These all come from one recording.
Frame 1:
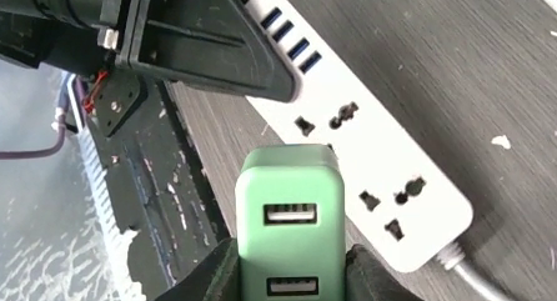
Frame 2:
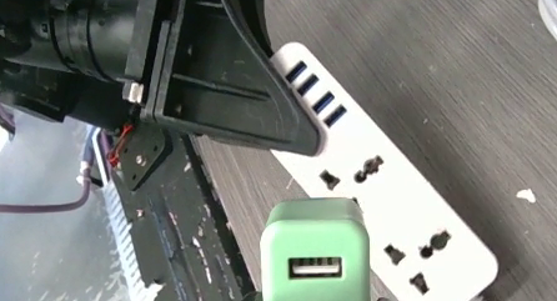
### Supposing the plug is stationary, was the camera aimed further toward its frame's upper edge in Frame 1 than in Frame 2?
No

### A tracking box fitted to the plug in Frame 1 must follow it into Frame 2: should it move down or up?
Down

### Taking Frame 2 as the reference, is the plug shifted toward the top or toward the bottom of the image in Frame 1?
Toward the top

